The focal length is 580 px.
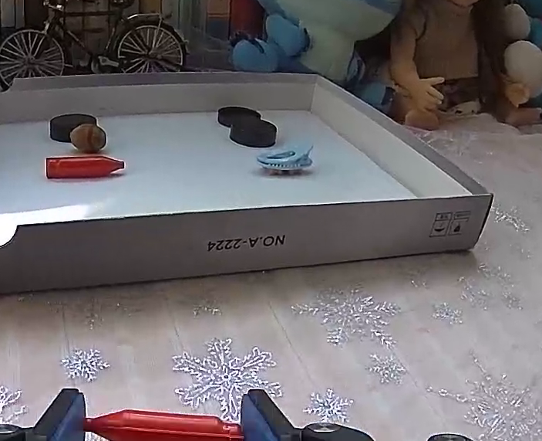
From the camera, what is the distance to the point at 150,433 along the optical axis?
135mm

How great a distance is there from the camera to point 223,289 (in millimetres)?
258

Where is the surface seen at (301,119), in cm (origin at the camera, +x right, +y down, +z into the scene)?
(2.6, -8.4, 47.4)

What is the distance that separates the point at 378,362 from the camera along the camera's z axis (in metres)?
0.233

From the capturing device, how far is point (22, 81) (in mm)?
393

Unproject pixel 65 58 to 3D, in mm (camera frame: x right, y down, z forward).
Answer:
(-181, -150, 485)

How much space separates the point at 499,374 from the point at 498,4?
1.513 feet

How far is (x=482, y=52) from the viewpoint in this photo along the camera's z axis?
1.876 ft

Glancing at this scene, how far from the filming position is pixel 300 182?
14.33 inches

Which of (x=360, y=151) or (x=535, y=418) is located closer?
(x=535, y=418)

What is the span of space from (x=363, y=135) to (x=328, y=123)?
1.97 inches

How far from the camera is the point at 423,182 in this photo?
0.368m

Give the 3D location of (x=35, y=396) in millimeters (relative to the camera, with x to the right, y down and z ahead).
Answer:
(-82, 62, 184)

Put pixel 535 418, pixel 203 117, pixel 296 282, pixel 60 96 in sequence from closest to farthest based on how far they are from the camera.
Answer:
pixel 535 418 → pixel 296 282 → pixel 60 96 → pixel 203 117

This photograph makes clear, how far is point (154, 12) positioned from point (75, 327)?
16.93 inches

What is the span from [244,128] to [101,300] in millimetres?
208

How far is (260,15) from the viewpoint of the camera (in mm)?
562

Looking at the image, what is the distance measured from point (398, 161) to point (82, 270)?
0.239 m

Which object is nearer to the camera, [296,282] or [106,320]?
[106,320]

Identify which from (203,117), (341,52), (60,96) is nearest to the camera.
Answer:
(60,96)

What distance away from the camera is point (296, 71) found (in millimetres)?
488

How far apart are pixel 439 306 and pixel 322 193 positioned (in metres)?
0.112

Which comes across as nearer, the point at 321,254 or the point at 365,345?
the point at 365,345
